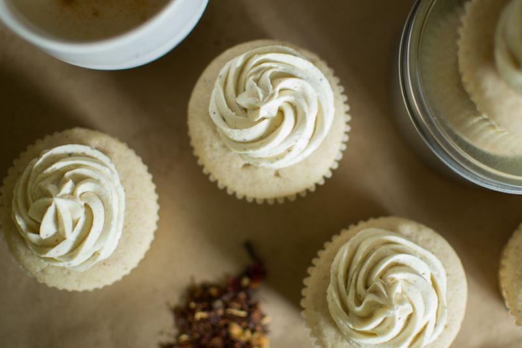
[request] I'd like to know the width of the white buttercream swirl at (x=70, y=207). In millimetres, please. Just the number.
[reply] 52
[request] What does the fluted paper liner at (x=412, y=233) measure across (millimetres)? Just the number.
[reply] 72
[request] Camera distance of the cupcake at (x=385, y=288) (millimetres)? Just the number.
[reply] 190
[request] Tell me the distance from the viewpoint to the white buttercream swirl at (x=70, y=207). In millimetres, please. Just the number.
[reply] 189
